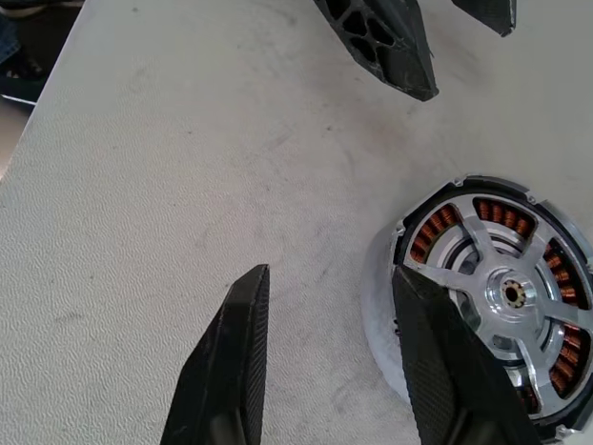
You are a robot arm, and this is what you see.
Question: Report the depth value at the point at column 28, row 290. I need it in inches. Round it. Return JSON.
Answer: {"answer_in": 5}

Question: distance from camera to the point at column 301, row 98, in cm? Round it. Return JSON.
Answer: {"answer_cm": 18}

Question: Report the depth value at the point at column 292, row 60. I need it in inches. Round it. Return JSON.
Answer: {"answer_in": 7}

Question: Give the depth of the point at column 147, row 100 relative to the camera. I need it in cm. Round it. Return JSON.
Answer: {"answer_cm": 16}

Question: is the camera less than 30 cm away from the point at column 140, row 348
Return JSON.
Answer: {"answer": true}

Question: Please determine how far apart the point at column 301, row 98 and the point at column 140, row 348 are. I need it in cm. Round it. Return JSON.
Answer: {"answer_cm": 13}

